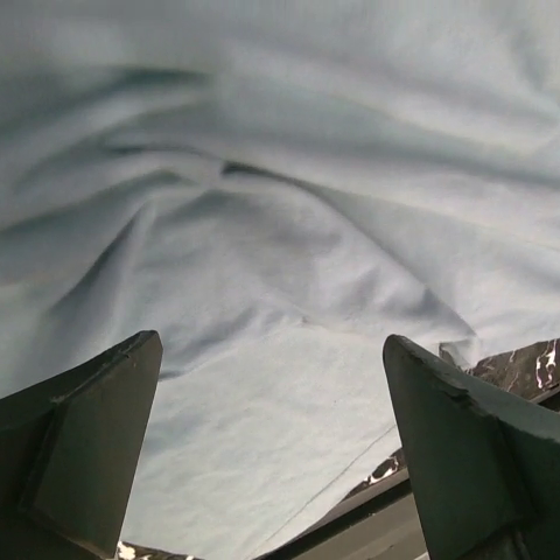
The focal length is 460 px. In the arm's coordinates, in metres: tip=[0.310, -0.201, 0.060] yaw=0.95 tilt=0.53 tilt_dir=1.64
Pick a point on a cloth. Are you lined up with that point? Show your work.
Cloth: at (275, 232)
Going straight down, the gripper lands at: (223, 274)
Offset right in the picture ≈ 0.023 m
Offset up in the picture ≈ 0.015 m
Picture right, in the arm's axes = (cos(yaw), sin(yaw)) = (cos(0.95), sin(0.95)) = (0.582, 0.813)
Picture up, in the arm's axes = (-sin(yaw), cos(yaw)) = (-0.813, 0.582)
Move = offset right × picture right + offset up × picture up = 0.023 × (0.582, 0.813) + 0.015 × (-0.813, 0.582) = (0.001, 0.027) m
Target = tip + move = (0.310, -0.201) + (0.001, 0.027) = (0.311, -0.174) m
Length of the move = √(0.001² + 0.027²) = 0.027 m
Lined up (within 0.02 m)? 0.027 ≥ 0.02, so no
